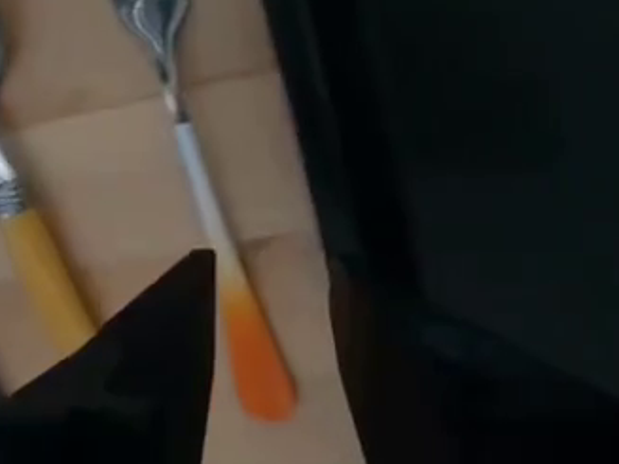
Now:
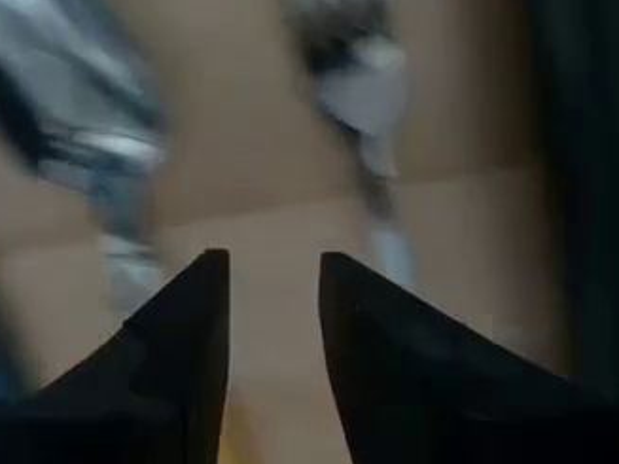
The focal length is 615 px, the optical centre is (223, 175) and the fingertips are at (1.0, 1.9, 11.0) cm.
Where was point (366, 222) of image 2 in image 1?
[170, 120]
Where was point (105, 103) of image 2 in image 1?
out of view
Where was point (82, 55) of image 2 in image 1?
out of view
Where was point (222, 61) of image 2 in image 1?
out of view
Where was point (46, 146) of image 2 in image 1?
out of view
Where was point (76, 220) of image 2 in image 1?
out of view
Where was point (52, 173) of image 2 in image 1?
out of view
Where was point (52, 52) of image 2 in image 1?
out of view
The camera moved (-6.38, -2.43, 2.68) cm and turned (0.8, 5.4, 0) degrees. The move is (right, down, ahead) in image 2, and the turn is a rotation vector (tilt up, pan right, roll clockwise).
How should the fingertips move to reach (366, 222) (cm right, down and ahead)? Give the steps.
Same point in image 1: (170, 120)
Lens distortion: small
With the camera's turn undone = (170, 120) rotated by (-0.8, -5.4, 0) degrees = (111, 128)
Parallax in x = 111 - 366 = -255 px
Pixels from centre = 111 - 223 = -112 px
Depth = (focal length · move right - pixels from centre · move ahead) / parallax = (615 · (-6.38) - (-112) · 2.68) / (-255) = (-3923.7 - (-300.16)) / (-255) = -3623.54 / (-255) = 14.2 cm
Right of the camera = (x - centre x) · depth / focal length = (366 - 223) · 14.2 / 615 = 3.3 cm
Down from the camera = (y - centre y) · depth / focal length = (222 - 175) · 14.2 / 615 = 1.1 cm
Offset = (right, down, depth) - fingertips = (3.3, 1.1, 14.2) - (1.0, 1.9, 11.0) = (2.3, -0.8, 3.2) cm
Between the fingers? no
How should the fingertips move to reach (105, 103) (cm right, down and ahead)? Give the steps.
Same point in image 1: out of view, so can't triangulate
Estimated depth ≈ 13.2 cm
Right of the camera = (x - centre x) · depth / focal length = (105 - 223) · 13.2 / 615 = -2.5 cm
Down from the camera = (y - centre y) · depth / focal length = (103 - 175) · 13.2 / 615 = -1.5 cm
Offset = (right, down, depth) - fingertips = (-2.5, -1.5, 13.2) - (1.0, 1.9, 11.0) = (-3.5, -3.4, 2.2) cm
Between the fingers? no
